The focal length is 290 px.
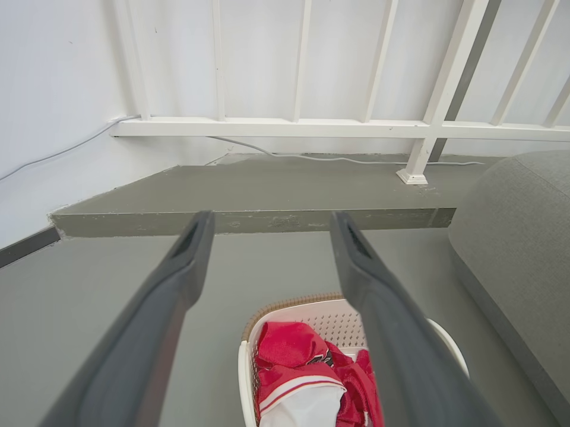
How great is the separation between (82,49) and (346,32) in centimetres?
71.2

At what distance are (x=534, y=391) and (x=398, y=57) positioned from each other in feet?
2.989

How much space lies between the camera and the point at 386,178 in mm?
937

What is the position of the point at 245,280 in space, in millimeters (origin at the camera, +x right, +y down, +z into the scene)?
(-91, 151, 659)

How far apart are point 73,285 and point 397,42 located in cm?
110.8

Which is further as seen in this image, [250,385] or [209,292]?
[209,292]

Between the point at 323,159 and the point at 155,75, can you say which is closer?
the point at 155,75

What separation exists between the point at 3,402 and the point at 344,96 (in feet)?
3.654

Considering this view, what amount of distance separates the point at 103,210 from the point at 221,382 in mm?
500

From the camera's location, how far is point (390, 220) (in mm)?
824

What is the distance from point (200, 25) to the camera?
741mm

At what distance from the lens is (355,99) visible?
99.6 centimetres

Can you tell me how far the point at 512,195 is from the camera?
1.698 ft

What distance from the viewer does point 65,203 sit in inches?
26.51

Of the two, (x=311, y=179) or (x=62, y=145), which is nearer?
(x=62, y=145)

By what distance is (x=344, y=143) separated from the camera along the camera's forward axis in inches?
41.45

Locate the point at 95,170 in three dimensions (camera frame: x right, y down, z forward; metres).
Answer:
(-0.482, -0.110, 0.696)

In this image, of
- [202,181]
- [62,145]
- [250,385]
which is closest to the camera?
[250,385]

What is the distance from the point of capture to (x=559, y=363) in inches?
16.93

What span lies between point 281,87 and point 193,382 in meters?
0.844

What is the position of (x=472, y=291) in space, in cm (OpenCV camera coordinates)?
(38.2, 16.0, 62.4)

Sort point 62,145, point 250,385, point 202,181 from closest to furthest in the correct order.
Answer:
point 250,385, point 62,145, point 202,181

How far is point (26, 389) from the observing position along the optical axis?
43.6 cm
